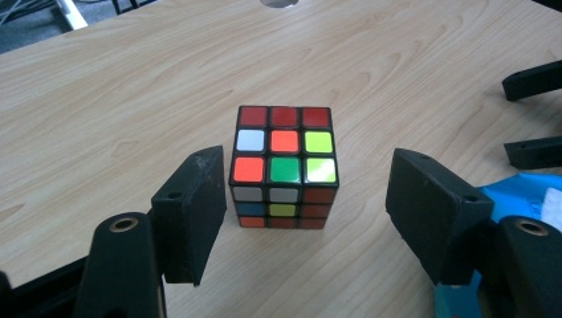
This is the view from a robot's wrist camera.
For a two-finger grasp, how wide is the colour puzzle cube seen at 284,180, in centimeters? 5.5 centimeters or so.
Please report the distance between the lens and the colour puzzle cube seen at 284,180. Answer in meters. That's 0.145 meters.
